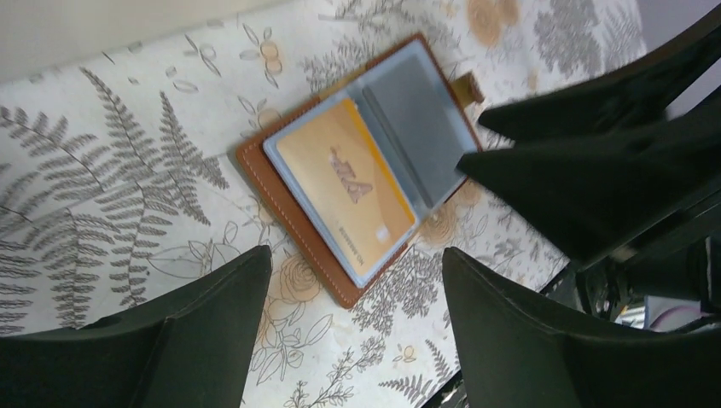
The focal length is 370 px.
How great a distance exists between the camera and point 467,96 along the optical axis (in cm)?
25.7

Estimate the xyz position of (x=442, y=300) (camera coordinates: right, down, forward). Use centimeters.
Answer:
(5.6, 6.6, 24.9)

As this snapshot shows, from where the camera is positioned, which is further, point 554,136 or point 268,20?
point 554,136

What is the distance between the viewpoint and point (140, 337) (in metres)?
0.06

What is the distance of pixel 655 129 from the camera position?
0.459ft

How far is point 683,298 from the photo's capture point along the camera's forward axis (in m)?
0.35

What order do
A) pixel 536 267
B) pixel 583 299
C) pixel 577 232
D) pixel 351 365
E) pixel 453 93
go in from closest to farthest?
pixel 577 232 < pixel 351 365 < pixel 453 93 < pixel 536 267 < pixel 583 299

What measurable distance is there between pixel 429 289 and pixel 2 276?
0.21 meters

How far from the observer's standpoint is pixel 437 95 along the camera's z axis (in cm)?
24.1

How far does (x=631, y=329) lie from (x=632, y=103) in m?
0.16

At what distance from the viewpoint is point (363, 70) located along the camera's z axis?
0.22m

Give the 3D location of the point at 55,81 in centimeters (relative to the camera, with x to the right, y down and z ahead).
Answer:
(-11.6, -4.7, 14.0)

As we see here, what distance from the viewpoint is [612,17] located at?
449 millimetres

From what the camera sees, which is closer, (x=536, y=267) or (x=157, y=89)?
(x=157, y=89)

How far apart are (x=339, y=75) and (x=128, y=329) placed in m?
0.18

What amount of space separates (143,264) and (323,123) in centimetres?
10.6

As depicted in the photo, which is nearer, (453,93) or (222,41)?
(222,41)

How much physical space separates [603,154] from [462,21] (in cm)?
17.9

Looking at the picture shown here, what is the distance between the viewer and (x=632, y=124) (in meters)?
0.19

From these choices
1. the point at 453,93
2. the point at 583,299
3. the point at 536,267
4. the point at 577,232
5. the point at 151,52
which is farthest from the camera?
the point at 583,299

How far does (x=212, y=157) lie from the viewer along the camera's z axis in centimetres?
17.1

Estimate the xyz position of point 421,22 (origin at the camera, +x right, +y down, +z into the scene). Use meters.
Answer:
(0.043, -0.127, 0.257)

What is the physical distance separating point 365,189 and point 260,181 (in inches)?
2.32
